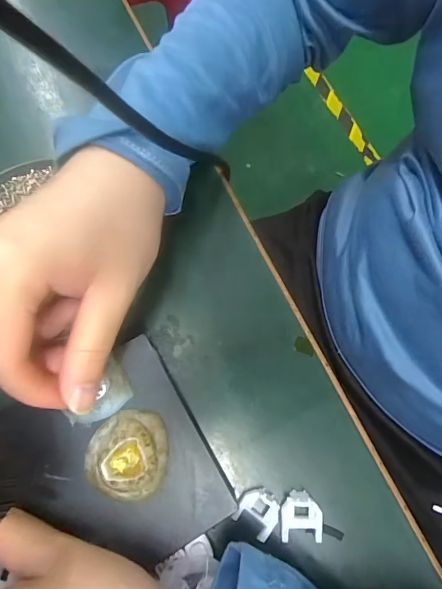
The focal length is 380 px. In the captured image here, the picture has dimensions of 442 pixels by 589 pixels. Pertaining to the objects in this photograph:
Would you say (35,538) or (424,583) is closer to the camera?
(35,538)

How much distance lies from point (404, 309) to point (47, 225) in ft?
0.873

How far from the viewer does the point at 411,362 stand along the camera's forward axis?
31.2 cm

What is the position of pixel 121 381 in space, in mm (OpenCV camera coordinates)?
(-53, 46, 203)

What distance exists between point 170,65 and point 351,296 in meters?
0.234

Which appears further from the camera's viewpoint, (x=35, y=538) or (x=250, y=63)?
(x=250, y=63)

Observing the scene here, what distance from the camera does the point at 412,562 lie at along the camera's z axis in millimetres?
215

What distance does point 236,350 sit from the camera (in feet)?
1.281

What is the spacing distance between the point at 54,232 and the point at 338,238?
0.977 ft

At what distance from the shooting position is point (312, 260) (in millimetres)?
427

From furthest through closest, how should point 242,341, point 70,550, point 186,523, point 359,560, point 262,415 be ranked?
point 242,341 > point 262,415 > point 359,560 > point 186,523 > point 70,550

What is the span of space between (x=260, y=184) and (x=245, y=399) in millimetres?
948

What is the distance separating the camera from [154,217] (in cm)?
18.8

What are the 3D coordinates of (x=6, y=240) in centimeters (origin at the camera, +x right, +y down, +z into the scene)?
(-8.3, -2.1, 14.9)

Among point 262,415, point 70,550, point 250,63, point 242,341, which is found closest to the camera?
point 70,550

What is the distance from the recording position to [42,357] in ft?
0.637

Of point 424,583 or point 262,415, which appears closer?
point 424,583

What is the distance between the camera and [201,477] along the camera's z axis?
0.197 meters

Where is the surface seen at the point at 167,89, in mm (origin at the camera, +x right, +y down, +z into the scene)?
(-28, -108, 202)

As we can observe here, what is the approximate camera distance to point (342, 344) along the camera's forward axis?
14.99 inches

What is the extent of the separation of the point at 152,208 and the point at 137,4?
1.318 meters

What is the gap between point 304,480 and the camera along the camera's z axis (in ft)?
0.940

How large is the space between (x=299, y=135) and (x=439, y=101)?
1027mm
